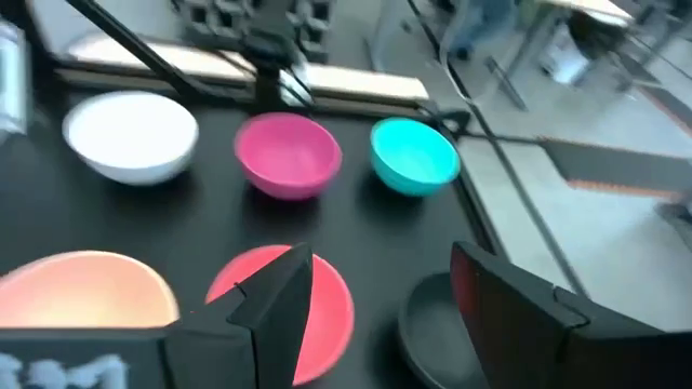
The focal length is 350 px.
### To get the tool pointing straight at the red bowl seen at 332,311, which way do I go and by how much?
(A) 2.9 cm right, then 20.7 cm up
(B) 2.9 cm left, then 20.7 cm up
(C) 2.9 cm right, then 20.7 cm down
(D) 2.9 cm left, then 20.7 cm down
D

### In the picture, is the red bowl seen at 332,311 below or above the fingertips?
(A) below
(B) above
A

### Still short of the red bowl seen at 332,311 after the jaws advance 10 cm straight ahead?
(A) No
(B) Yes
B

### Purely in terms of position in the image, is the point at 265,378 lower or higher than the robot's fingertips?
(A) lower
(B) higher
A

